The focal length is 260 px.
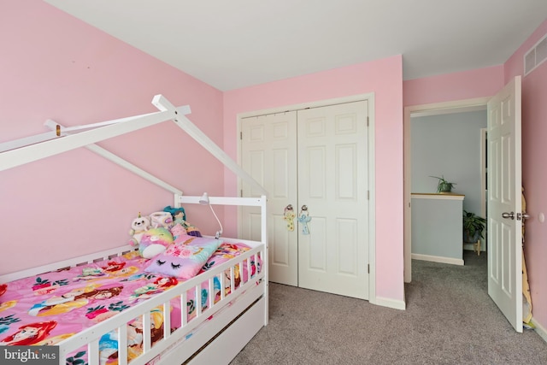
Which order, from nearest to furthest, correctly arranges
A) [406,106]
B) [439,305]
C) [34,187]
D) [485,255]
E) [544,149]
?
[34,187] → [544,149] → [439,305] → [406,106] → [485,255]

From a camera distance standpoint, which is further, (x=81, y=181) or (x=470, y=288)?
(x=470, y=288)

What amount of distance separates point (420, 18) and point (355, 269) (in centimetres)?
221

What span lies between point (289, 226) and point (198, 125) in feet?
5.01

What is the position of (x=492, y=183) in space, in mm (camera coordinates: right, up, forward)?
(2094, -8, 2445)

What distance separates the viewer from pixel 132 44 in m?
2.13

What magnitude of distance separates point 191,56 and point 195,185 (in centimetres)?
126

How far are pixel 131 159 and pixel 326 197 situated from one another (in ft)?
6.19

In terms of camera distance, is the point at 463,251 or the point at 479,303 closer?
the point at 479,303

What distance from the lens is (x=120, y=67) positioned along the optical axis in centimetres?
205

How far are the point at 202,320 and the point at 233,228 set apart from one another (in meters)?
1.86

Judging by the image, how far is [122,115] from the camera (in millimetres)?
2062

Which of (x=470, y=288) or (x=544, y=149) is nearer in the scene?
(x=544, y=149)

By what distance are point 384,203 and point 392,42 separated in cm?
140

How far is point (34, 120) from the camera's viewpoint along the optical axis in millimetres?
1572

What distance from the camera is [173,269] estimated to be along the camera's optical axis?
1570mm

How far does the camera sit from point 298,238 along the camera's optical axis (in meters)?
2.89

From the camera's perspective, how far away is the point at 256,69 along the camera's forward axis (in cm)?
266

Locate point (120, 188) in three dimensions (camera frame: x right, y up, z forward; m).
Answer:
(-1.22, -0.05, 2.03)

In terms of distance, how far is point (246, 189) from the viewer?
318 cm

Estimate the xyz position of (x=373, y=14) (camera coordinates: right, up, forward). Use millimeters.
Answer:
(694, 1173, 1784)

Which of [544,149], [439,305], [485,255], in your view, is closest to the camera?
[544,149]

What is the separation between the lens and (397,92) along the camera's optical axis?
2371mm
